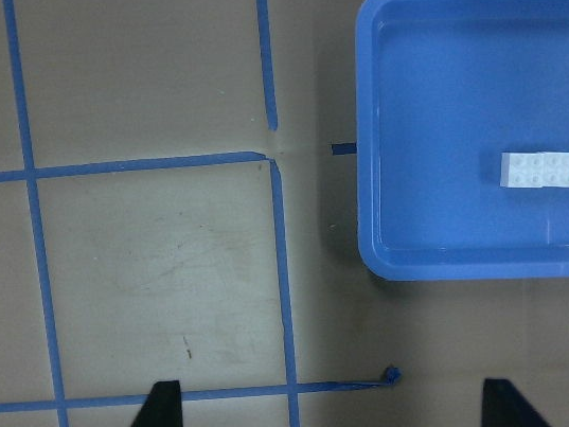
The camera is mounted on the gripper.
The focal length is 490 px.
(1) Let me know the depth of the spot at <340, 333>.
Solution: Close to 495 mm.
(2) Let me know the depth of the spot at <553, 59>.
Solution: Close to 455 mm.
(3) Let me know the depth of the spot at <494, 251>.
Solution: Close to 471 mm.
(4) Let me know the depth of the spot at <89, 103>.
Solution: Close to 477 mm.
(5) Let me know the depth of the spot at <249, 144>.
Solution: Close to 476 mm.
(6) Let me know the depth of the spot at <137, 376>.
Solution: Close to 509 mm.
